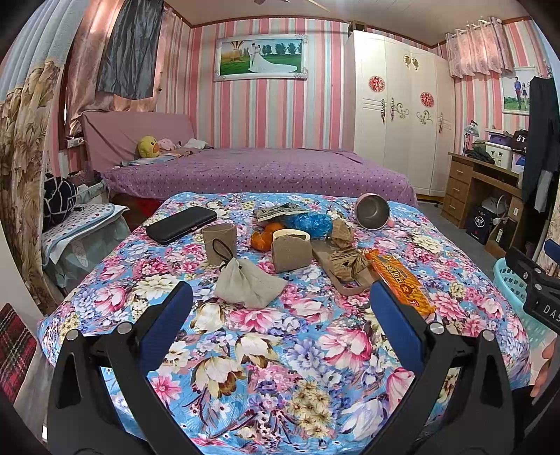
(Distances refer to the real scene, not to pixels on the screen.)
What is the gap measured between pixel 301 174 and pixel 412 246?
32.51 inches

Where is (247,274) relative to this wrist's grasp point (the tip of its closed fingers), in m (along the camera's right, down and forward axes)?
(-0.041, 0.032, 0.143)

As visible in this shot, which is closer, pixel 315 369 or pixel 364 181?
pixel 315 369

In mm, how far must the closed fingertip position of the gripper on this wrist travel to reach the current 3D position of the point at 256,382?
110

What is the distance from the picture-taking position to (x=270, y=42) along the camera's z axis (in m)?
2.285

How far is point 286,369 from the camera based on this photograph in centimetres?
16.6

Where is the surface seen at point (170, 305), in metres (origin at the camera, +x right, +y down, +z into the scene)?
(-0.049, 0.037, 0.083)

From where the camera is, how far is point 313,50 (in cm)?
232.4

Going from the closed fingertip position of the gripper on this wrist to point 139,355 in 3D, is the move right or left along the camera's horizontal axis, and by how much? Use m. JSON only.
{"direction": "left", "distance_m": 0.049}

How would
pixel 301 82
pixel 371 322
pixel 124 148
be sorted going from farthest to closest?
pixel 301 82
pixel 124 148
pixel 371 322

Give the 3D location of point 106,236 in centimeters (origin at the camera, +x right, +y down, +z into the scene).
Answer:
(-62.4, 4.9, 59.6)

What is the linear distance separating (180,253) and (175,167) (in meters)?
1.102

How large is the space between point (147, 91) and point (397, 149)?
2.870 metres

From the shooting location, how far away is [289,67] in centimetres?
244.5

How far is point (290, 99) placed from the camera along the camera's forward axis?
104.62 inches

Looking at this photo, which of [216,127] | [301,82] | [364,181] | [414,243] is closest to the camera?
[414,243]

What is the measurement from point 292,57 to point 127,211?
279.8 centimetres

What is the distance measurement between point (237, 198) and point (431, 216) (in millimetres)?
2238

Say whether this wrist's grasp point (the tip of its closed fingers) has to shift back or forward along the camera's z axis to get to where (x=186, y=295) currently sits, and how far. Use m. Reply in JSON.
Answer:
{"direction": "back", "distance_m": 0.033}

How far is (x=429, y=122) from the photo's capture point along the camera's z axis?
2.072 metres

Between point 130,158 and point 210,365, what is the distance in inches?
78.54

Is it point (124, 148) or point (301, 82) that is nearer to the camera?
point (124, 148)

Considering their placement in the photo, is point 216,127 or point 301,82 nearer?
point 301,82

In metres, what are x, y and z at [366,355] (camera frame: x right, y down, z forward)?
(0.086, 0.131, 0.172)

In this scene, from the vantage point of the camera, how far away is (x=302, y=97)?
2.637 metres

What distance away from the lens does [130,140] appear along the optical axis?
1514 mm

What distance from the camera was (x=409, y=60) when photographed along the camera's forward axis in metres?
1.779
